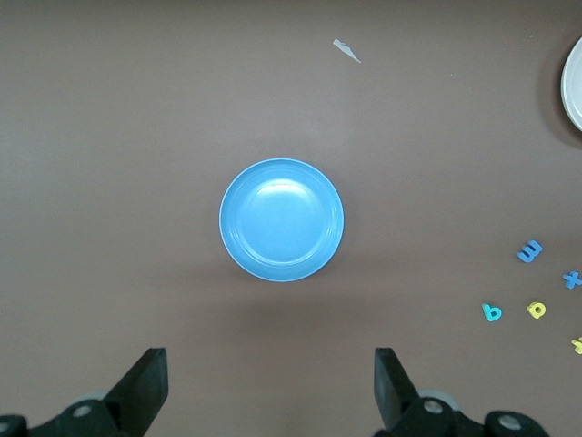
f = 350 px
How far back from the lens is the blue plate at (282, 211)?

Maybe 22.6 in.

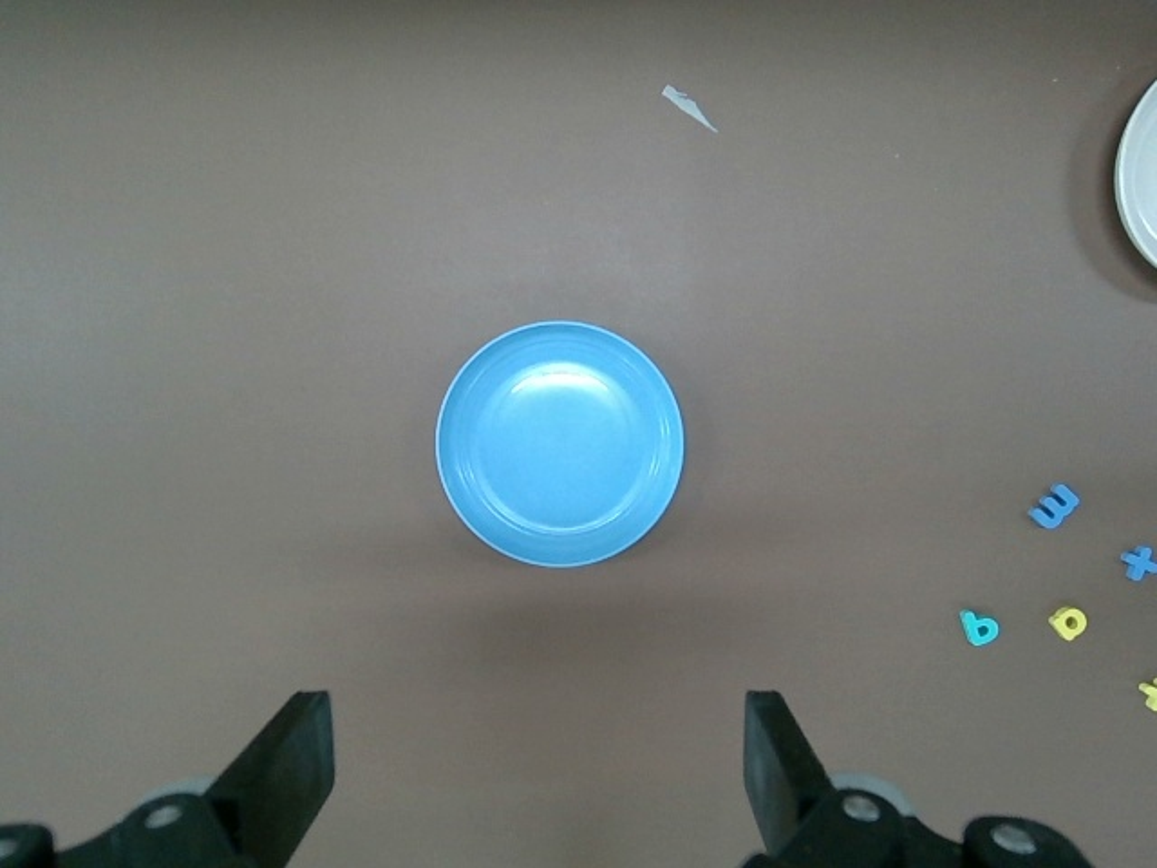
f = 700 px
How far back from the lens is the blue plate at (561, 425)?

Maybe 22.6 in.

